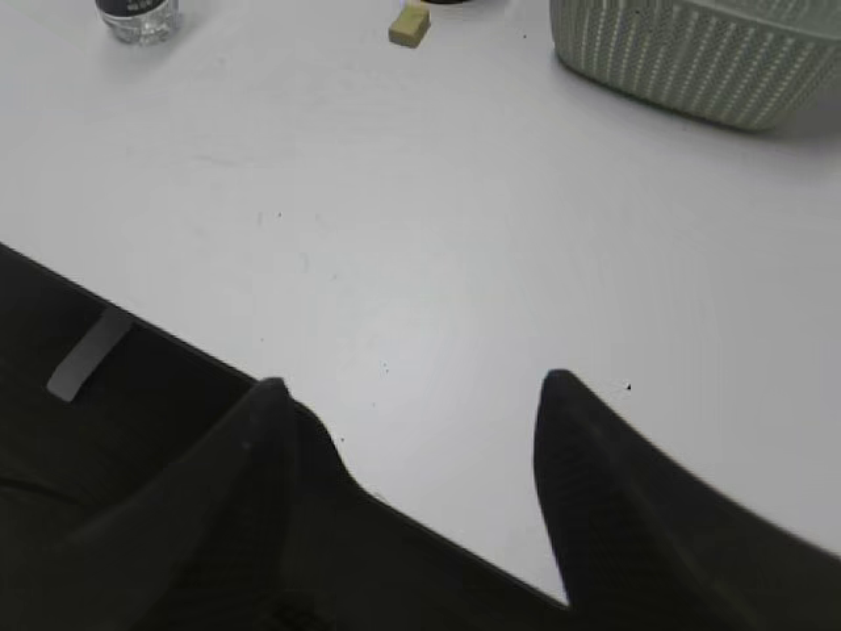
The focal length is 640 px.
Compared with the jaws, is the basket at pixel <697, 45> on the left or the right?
Right.
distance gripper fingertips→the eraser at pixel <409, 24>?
435 mm.
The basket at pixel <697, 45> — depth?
397 mm.
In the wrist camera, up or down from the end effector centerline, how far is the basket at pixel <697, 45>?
Up 46 mm.
